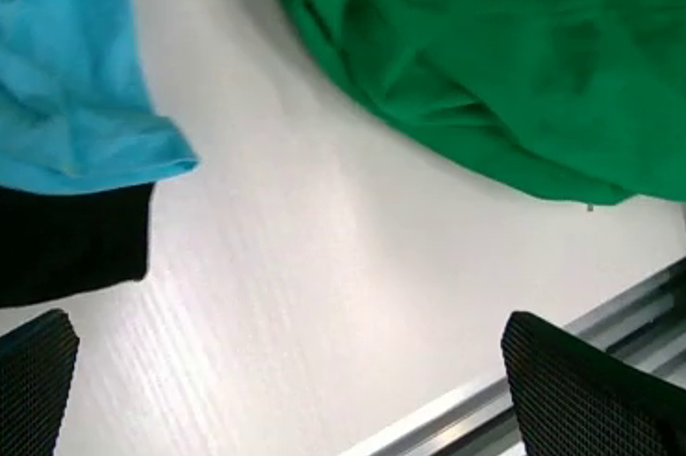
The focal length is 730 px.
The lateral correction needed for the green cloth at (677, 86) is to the right.
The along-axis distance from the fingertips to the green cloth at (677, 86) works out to twenty centimetres.
